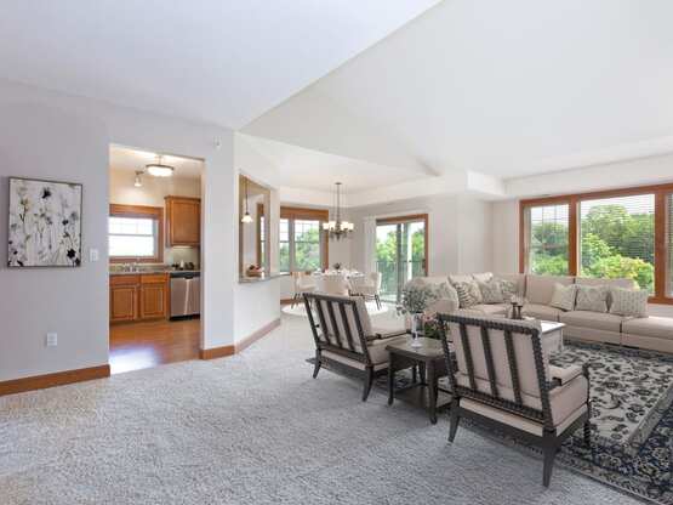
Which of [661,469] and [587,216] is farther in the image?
[587,216]

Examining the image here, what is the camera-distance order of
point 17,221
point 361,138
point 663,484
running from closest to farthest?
point 663,484, point 17,221, point 361,138

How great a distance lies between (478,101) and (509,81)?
55 cm

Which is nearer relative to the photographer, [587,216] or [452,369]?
[452,369]

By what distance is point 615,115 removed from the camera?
4.76 metres

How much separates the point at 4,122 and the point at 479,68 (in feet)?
16.1

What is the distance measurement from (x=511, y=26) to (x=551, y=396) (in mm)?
3749

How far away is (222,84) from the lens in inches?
138

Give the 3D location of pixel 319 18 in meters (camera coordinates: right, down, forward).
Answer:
(-0.11, -1.56, 2.55)

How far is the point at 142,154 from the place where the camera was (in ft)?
18.8

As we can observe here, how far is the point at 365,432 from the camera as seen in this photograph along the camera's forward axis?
264cm

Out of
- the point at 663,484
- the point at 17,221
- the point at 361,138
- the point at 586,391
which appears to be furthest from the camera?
the point at 361,138

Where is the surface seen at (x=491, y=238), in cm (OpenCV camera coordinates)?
(345, -31, 828)

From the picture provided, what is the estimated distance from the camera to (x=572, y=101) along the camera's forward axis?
470 centimetres

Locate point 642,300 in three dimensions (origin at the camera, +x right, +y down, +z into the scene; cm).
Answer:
(401, 63, 479)

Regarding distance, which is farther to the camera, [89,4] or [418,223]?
[418,223]

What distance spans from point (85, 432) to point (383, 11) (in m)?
3.50

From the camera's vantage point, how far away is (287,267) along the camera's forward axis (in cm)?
942

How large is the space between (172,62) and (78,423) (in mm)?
2858

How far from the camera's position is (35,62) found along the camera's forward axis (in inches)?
126

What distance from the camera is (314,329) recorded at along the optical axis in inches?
146

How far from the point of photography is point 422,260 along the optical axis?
8.46 meters

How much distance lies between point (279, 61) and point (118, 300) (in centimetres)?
497
